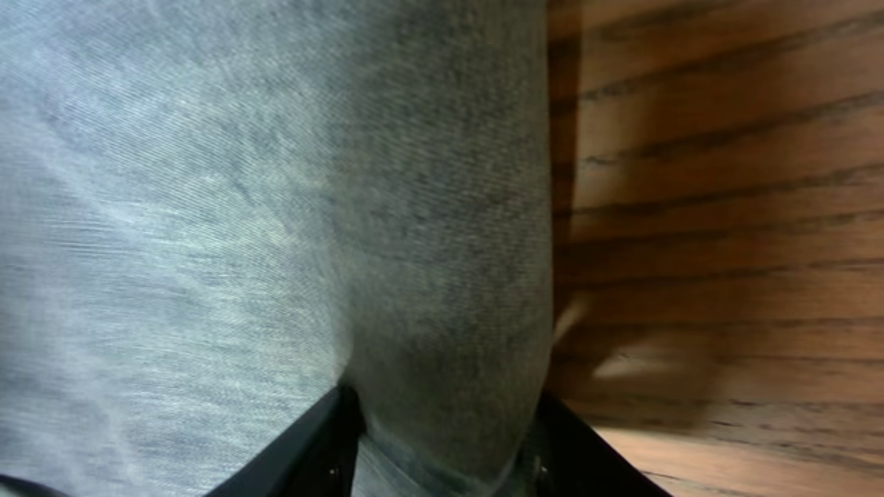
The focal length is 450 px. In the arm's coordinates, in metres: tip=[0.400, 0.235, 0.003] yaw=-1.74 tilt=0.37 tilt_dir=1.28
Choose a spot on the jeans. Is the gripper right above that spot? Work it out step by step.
Jeans: at (274, 173)
Where the gripper would land: (436, 411)
Error right in the image ≈ -0.039 m
Error up in the image ≈ 0.046 m
Image right, in the arm's axes = (cos(yaw), sin(yaw)) = (cos(-1.74), sin(-1.74)) = (-0.168, -0.986)
Image up, in the arm's axes = (-sin(yaw), cos(yaw)) = (0.986, -0.168)
Move = error right × image right + error up × image up = -0.039 × (-0.168, -0.986) + 0.046 × (0.986, -0.168) = (0.052, 0.031) m
Goal = tip + move = (0.400, 0.235) + (0.052, 0.031) = (0.452, 0.266) m
Length of the move = √(0.052² + 0.031²) = 0.061 m
Lined up (within 0.02 m)? 0.061 ≥ 0.02, so no
